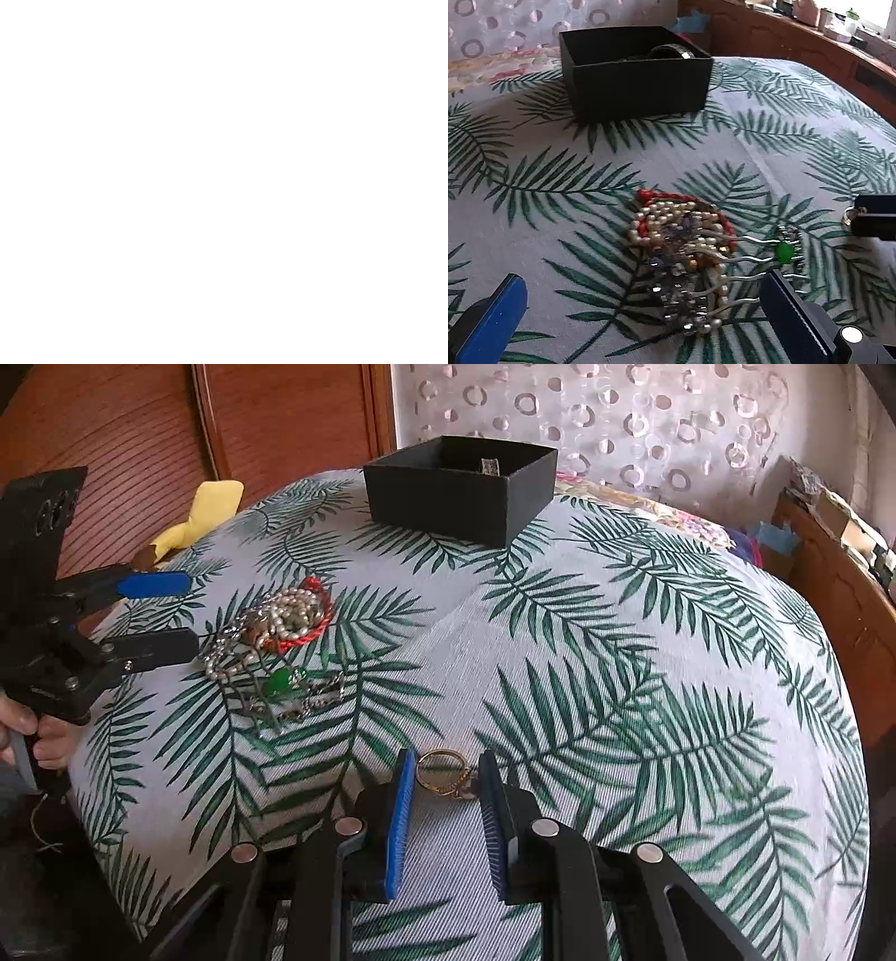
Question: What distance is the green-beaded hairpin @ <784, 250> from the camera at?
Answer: ~15.7 cm

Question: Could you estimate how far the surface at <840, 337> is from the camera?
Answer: ~6.4 cm

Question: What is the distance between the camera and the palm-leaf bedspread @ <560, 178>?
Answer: ~19.2 cm

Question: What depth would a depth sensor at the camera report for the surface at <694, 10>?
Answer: ~191.8 cm

